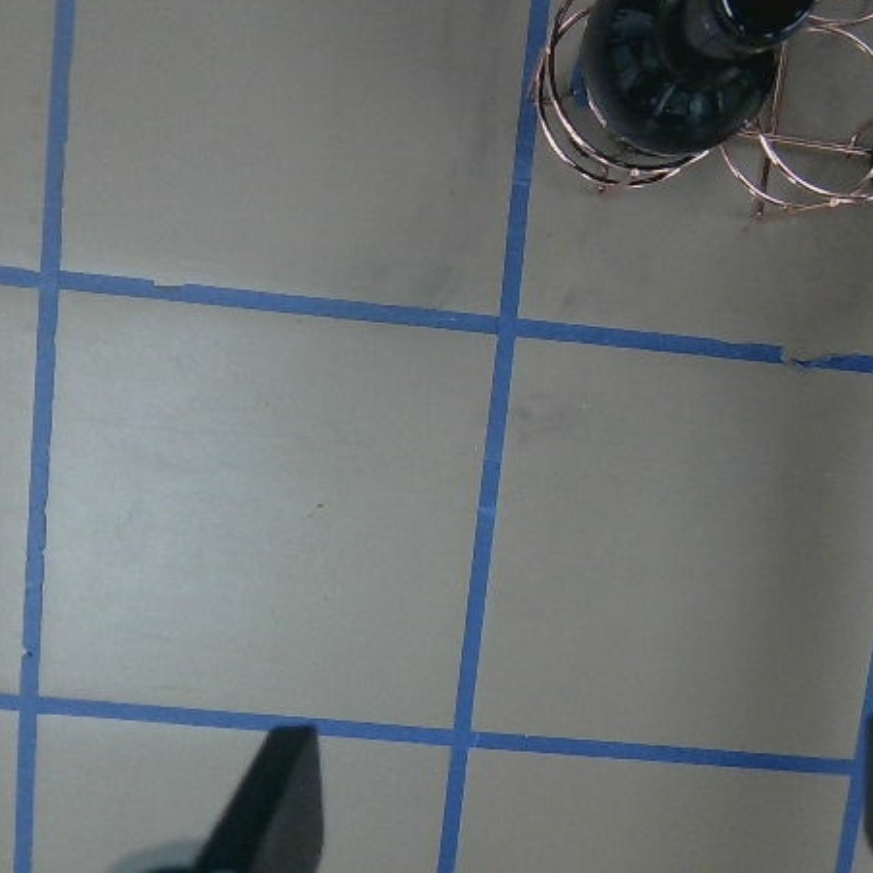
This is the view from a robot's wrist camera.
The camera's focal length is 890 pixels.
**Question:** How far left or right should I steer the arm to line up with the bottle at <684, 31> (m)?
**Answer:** right: 0.036 meters

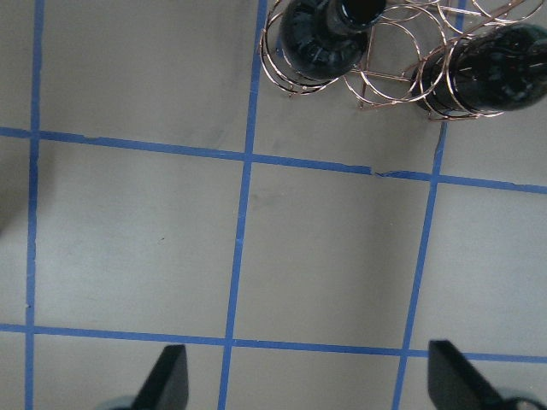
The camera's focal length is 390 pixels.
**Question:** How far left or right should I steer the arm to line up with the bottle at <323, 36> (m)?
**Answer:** right: 0.021 meters

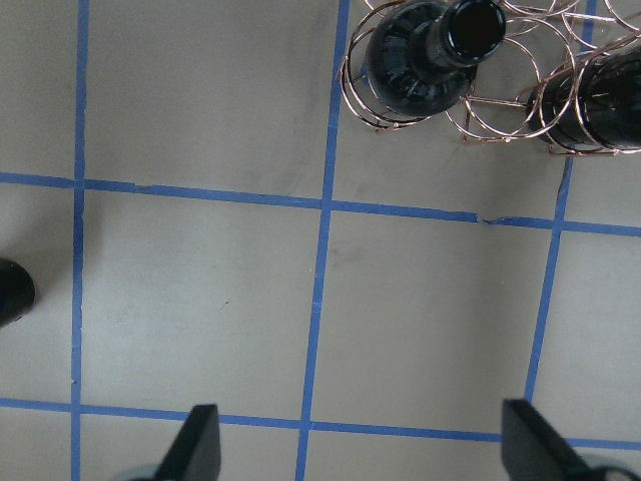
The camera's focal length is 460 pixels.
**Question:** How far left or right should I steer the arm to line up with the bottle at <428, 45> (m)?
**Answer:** right: 0.040 meters

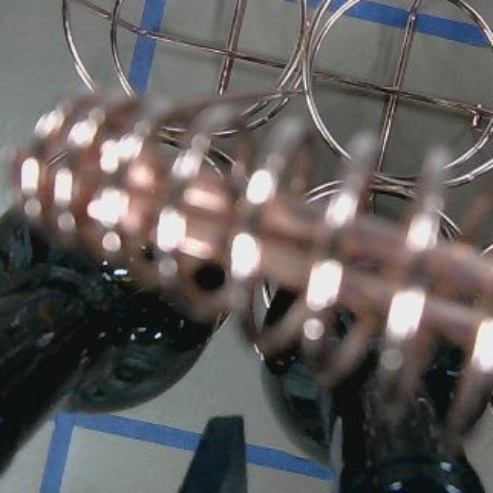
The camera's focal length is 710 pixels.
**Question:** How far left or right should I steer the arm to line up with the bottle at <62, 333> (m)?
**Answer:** left: 0.072 meters

